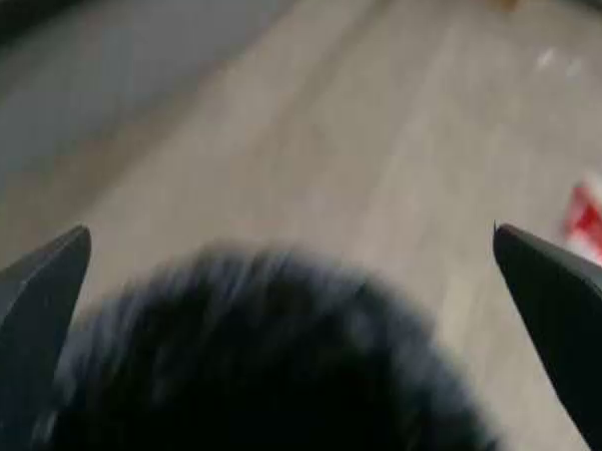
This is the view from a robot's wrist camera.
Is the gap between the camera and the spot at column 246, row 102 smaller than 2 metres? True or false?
True.
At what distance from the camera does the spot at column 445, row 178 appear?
Roughly 88.3 centimetres.
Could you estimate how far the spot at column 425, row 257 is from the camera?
Roughly 75.3 centimetres.
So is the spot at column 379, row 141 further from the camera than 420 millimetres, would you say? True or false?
True.
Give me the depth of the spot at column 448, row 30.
124.7 centimetres.
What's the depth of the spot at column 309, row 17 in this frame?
Its depth is about 107.9 centimetres.
